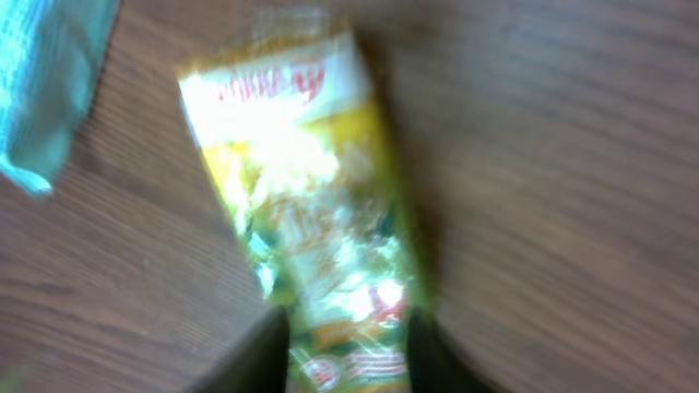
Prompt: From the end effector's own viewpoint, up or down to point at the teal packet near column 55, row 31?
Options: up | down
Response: up

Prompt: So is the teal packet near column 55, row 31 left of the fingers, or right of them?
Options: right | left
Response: left

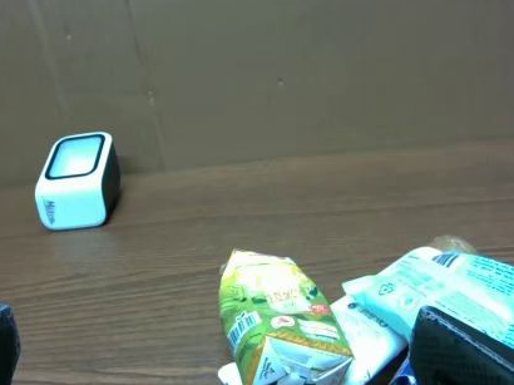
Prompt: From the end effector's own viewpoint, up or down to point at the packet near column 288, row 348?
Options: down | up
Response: down

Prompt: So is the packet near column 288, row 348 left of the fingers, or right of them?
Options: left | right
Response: right

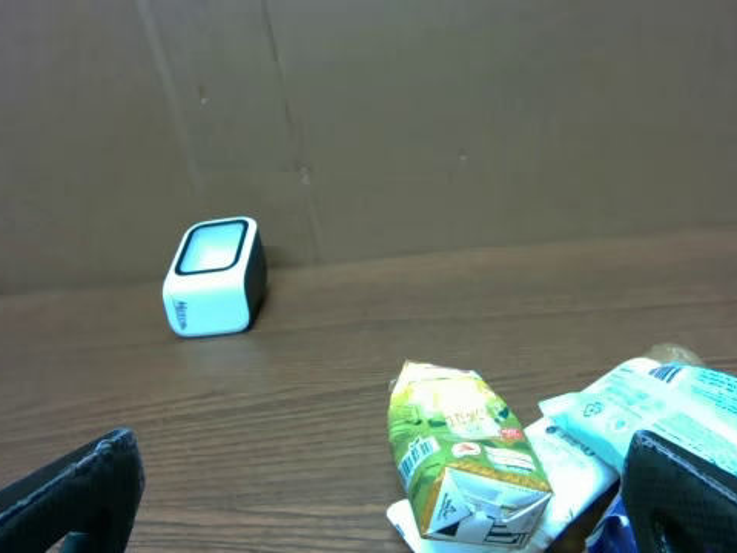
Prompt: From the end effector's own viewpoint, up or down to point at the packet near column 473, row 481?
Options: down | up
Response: down

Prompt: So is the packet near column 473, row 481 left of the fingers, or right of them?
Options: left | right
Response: right

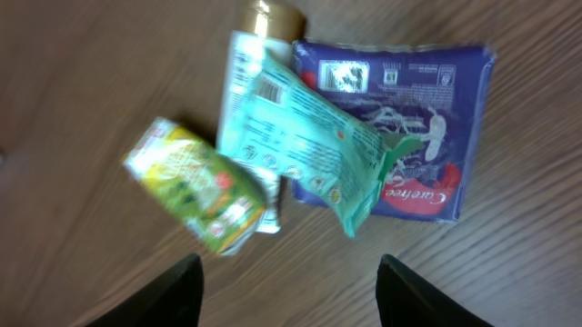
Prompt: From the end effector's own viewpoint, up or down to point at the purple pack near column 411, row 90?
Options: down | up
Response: up

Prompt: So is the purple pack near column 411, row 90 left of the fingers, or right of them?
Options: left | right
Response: right

